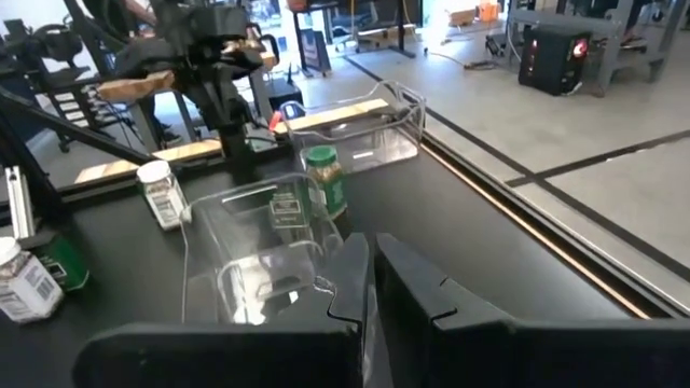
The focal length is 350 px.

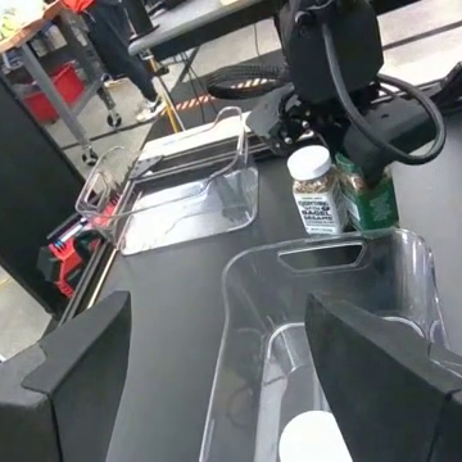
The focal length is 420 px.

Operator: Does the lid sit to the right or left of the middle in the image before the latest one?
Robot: left
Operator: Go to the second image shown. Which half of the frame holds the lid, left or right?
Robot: right
